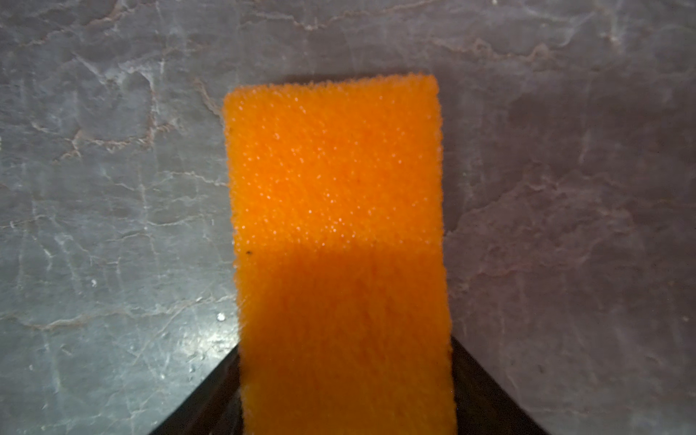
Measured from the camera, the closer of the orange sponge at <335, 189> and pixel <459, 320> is the orange sponge at <335, 189>.
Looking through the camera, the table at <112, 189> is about 10 centimeters away.
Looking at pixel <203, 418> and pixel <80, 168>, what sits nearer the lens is pixel <203, 418>.
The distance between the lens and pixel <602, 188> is 9 centimeters.
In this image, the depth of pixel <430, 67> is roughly 10 centimeters.
